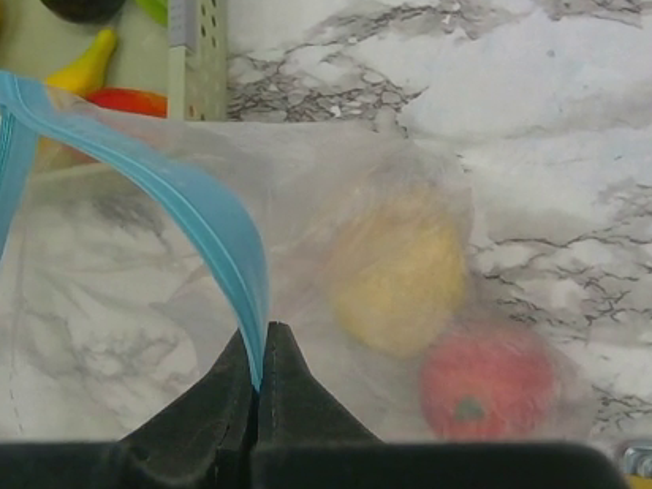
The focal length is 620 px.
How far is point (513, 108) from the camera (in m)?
0.358
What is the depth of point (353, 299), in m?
0.335
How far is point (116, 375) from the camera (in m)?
0.431
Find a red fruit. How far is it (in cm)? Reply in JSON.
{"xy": [489, 374], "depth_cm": 32.2}
